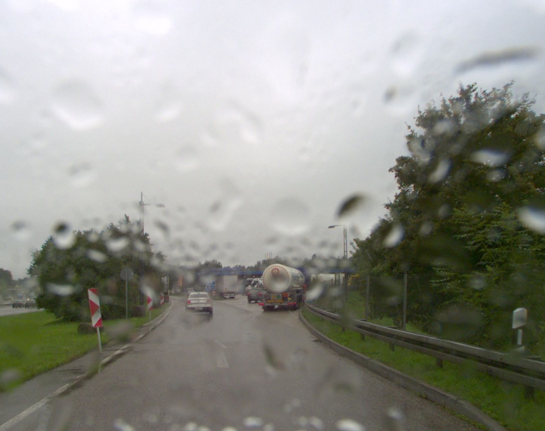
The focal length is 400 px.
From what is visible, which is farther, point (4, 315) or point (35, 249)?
point (4, 315)

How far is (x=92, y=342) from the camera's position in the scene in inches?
439

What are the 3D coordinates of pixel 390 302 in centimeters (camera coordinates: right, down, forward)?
(836, 631, 2972)

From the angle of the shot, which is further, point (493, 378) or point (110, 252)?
point (110, 252)

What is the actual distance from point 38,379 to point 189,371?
2.86 m

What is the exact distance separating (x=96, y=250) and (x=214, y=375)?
17.8 m

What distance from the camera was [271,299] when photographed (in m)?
27.7

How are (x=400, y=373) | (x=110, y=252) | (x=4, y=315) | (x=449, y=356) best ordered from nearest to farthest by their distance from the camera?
(x=449, y=356), (x=400, y=373), (x=110, y=252), (x=4, y=315)

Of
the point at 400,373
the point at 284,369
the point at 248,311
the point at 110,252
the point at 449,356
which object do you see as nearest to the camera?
the point at 449,356

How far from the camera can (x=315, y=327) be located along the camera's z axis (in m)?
14.5

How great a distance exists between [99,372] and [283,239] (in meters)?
21.8

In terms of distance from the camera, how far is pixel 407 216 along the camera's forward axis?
16693 mm

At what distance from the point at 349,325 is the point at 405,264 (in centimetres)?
643

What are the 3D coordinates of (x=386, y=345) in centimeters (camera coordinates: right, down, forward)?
(270, 307, 968)

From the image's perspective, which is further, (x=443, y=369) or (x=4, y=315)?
(x=4, y=315)

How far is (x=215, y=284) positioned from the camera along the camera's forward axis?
228 feet

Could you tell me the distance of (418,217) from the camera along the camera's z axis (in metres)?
17.8

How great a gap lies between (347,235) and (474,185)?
3103cm

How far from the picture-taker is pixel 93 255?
71.8ft

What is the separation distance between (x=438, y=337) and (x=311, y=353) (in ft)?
11.1

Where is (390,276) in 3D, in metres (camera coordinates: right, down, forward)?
(4.50, 2.41, 16.20)

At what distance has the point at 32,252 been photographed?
2144 centimetres

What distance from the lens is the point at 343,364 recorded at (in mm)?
8105
